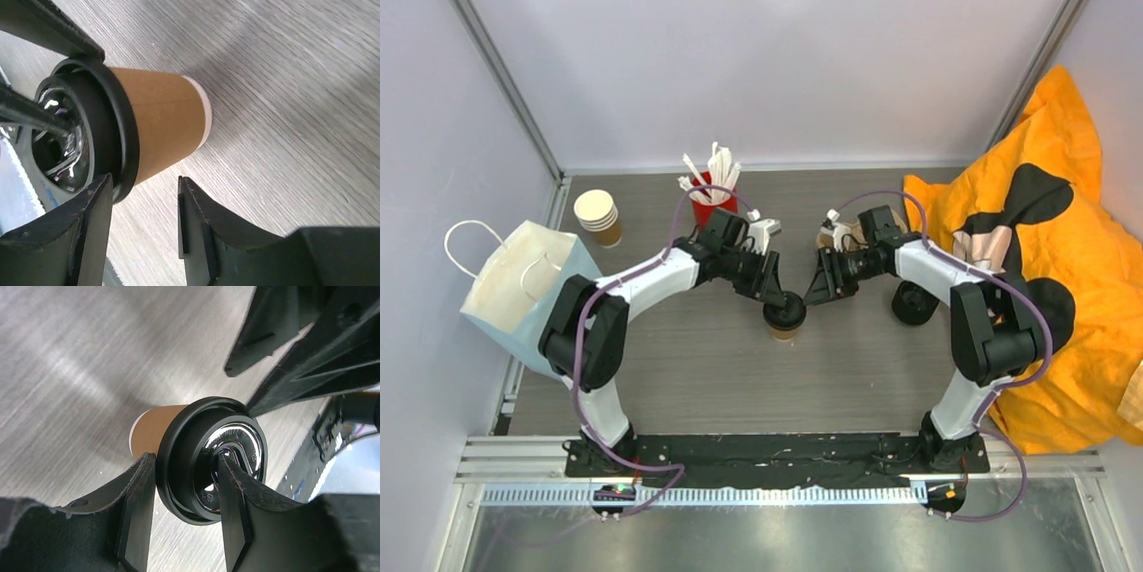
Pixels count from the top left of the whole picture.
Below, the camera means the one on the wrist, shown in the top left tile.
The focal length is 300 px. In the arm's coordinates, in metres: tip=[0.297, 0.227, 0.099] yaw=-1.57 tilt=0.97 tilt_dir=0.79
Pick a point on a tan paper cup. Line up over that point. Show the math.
Tan paper cup: at (167, 113)
Where the gripper would land: (233, 151)
Error right in the picture: about -0.012 m
Error up in the picture: about 0.031 m
Picture right, in the arm's axes = (cos(yaw), sin(yaw)) = (cos(-1.57), sin(-1.57)) = (0.001, -1.000)
Picture up, in the arm's axes = (-sin(yaw), cos(yaw)) = (1.000, 0.001)
Move = error right * picture right + error up * picture up = -0.012 * (0.001, -1.000) + 0.031 * (1.000, 0.001) = (0.031, 0.012) m
New position = tip + move = (0.297, 0.227) + (0.031, 0.012) = (0.328, 0.239) m
Distance to move = sqrt(0.031^2 + 0.012^2) = 0.033 m
Lined up to begin with (within 0.02 m)? 0.033 >= 0.02, so no
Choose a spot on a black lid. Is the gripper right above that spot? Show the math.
Black lid: at (99, 127)
Where the gripper would land: (233, 151)
Error right in the picture: about -0.015 m
Error up in the picture: about 0.028 m
Picture right, in the arm's axes = (cos(yaw), sin(yaw)) = (cos(-1.57), sin(-1.57)) = (0.001, -1.000)
Picture up, in the arm's axes = (-sin(yaw), cos(yaw)) = (1.000, 0.001)
Move = error right * picture right + error up * picture up = -0.015 * (0.001, -1.000) + 0.028 * (1.000, 0.001) = (0.028, 0.015) m
New position = tip + move = (0.297, 0.227) + (0.028, 0.015) = (0.325, 0.242) m
Distance to move = sqrt(0.028^2 + 0.015^2) = 0.032 m
Lined up (within 0.02 m)? 0.032 >= 0.02, so no
